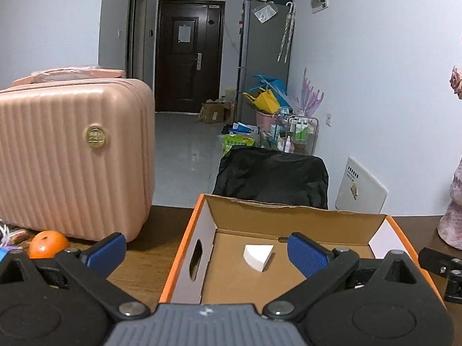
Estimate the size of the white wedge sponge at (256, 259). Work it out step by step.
Physical span: about 3.8 cm
Edge pixels: (255, 270), (259, 244)
Apparent span = sqrt((259 - 255)^2 + (270 - 244)^2) = 26 px
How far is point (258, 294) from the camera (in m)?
0.300
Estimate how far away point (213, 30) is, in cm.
397.5
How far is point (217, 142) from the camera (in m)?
3.274
